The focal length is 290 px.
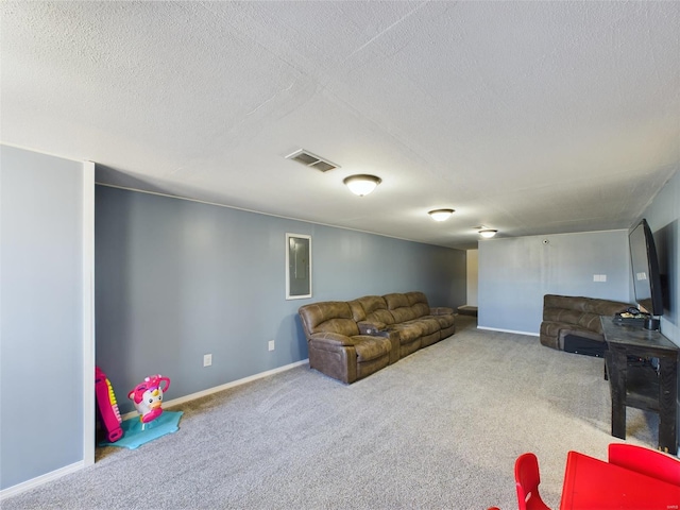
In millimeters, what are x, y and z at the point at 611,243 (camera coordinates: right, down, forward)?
(5293, -218, 5680)

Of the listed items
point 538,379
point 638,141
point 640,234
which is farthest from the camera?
point 538,379

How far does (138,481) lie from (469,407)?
9.68ft

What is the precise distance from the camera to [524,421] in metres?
2.79

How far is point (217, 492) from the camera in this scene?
1928mm

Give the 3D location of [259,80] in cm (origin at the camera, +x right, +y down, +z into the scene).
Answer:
(-35, -77, 128)

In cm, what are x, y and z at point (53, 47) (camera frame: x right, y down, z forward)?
(-108, -78, 110)

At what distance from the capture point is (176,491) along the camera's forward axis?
76.4 inches

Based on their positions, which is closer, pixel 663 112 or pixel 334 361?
pixel 663 112

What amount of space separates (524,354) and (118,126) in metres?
6.09

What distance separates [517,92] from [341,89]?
2.74 ft

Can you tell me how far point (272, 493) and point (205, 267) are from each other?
7.99 feet

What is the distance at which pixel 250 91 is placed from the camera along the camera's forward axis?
137 centimetres

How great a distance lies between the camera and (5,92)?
1.36m

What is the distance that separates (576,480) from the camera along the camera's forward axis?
1058 mm

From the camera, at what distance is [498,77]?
49.8 inches

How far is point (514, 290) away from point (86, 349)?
7.50 meters

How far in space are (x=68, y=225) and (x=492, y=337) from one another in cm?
702

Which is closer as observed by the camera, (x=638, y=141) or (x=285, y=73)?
(x=285, y=73)

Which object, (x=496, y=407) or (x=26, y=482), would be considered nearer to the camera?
(x=26, y=482)

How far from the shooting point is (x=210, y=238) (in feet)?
11.7

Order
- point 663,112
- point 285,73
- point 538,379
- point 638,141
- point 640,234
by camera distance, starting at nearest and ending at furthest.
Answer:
point 285,73
point 663,112
point 638,141
point 640,234
point 538,379

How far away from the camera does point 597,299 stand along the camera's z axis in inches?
224
